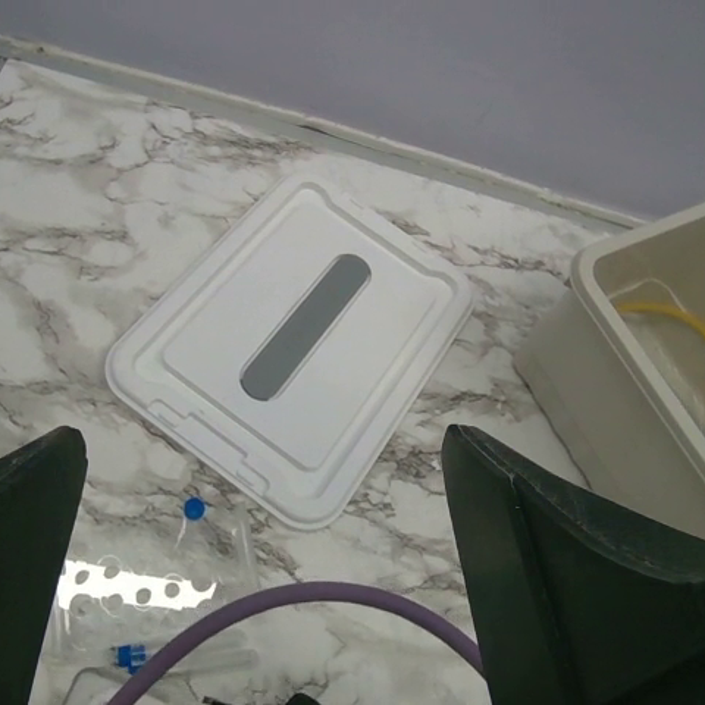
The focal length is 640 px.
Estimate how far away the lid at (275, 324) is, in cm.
53.5
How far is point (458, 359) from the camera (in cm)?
57.1
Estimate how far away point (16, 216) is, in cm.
53.7
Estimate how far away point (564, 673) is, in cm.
8.5
